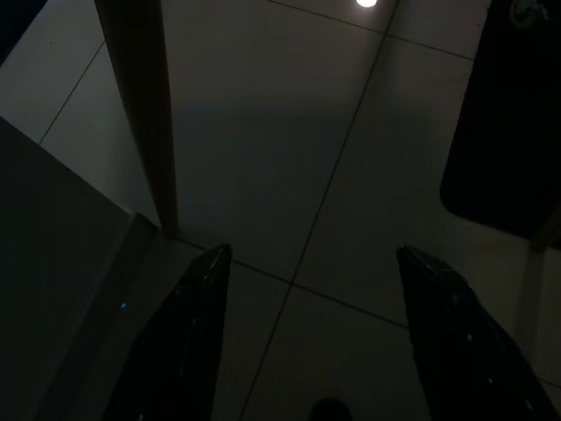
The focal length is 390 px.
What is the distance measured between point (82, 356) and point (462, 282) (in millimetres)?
687

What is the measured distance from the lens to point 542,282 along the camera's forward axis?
677 millimetres

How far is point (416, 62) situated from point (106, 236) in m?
0.723

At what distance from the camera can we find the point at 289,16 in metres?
0.894

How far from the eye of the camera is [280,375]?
0.643m

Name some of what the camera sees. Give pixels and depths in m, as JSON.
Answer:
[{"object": "table leg", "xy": [144, 107], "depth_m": 0.388}]

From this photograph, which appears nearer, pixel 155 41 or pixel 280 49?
pixel 155 41

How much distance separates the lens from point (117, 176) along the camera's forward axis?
0.779m

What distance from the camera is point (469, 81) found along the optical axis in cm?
82.5

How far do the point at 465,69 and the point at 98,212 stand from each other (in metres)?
0.787

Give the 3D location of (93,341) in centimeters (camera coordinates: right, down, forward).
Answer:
(-31.2, 21.9, 64.4)

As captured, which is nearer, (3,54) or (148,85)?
(148,85)

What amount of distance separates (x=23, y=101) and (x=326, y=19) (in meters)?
0.702

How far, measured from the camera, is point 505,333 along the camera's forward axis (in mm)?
77

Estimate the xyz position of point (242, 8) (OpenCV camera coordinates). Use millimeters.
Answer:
(-90, -476, 905)

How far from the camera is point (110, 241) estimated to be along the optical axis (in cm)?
61.0

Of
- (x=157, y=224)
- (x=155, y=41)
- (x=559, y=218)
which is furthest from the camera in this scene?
(x=157, y=224)

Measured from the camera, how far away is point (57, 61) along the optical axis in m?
0.875
